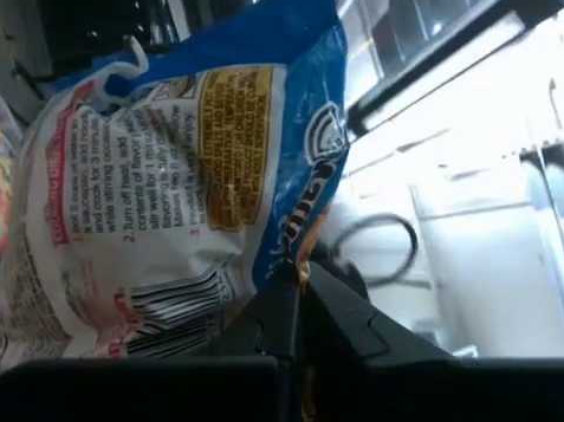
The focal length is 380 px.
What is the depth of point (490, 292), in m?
2.751
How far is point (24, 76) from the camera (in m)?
3.903
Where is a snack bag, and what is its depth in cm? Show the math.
Position in the image: (177, 168)
Edges: (13, 186), (338, 179)
Size in the image = √((338 - 13)² + (186 - 179)²) = 325 px
Physical size ≈ 9.3 cm
Distance = focal length × physical size / size in the image = 380 × 9.3 / 325 = 10.9 cm
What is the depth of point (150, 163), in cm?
10.1
